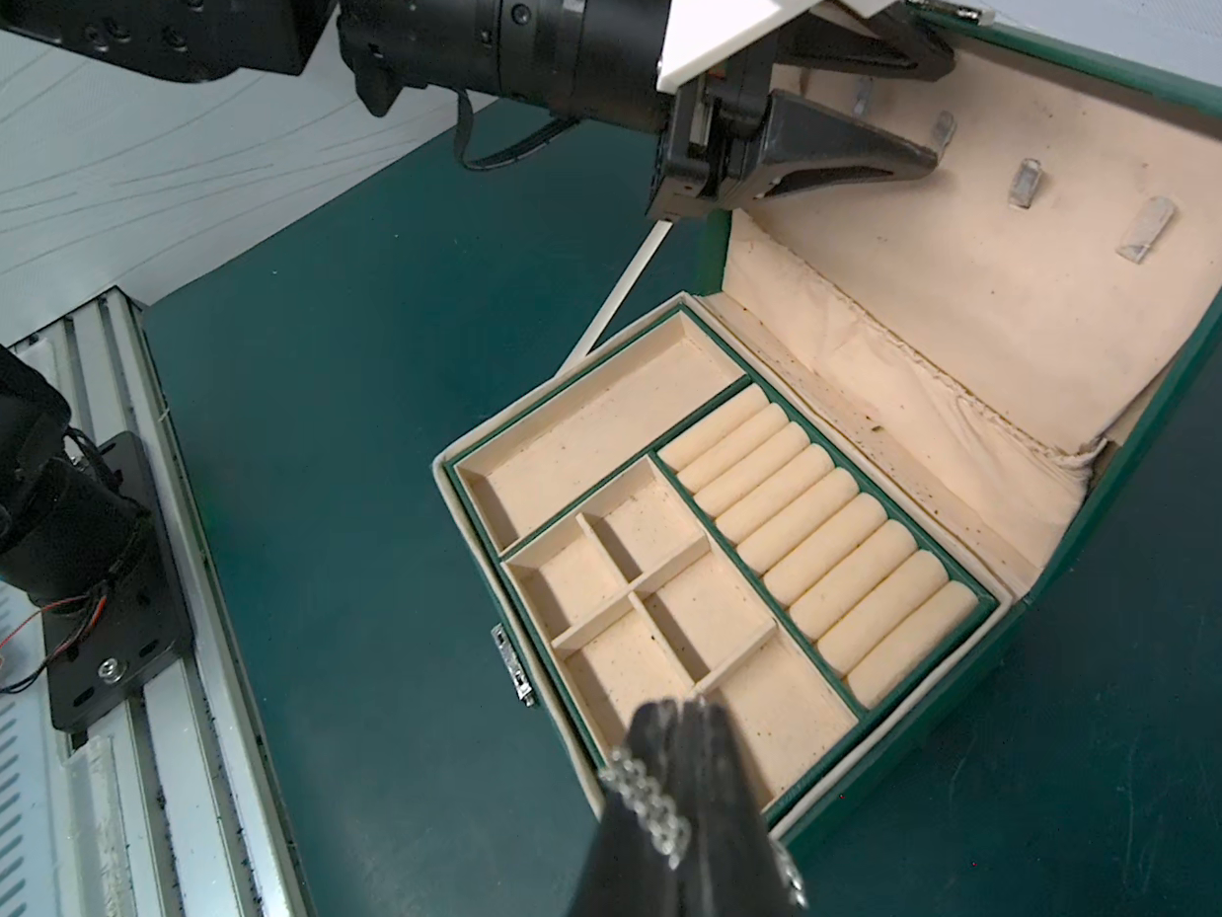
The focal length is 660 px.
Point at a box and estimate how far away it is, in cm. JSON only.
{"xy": [774, 515], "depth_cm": 31.5}
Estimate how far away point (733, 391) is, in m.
0.358
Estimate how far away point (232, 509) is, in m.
0.440
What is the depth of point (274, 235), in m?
0.652
